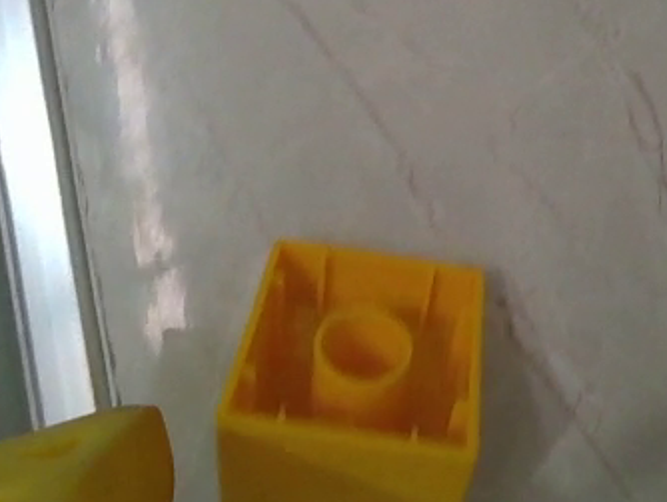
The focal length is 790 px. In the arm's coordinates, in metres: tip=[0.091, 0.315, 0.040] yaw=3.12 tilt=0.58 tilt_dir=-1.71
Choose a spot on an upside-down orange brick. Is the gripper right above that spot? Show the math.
Upside-down orange brick: pixel (350, 429)
Spot straight below the gripper: (446, 439)
Error right in the picture ≈ -0.012 m
Error up in the picture ≈ 0.000 m
Picture right, in the arm's axes = (cos(yaw), sin(yaw)) = (cos(3.12), sin(3.12)) = (-1.000, 0.022)
Picture up, in the arm's axes = (-sin(yaw), cos(yaw)) = (-0.022, -1.000)
Move = error right × picture right + error up × picture up = -0.012 × (-1.000, 0.022) + 0.000 × (-0.022, -1.000) = (0.012, 0.000) m
Goal = tip + move = (0.091, 0.315) + (0.012, 0.000) = (0.103, 0.315) m
Length of the move = √(0.012² + 0.000²) = 0.012 m
Lined up (within 0.02 m)? 0.012 < 0.02, so yes
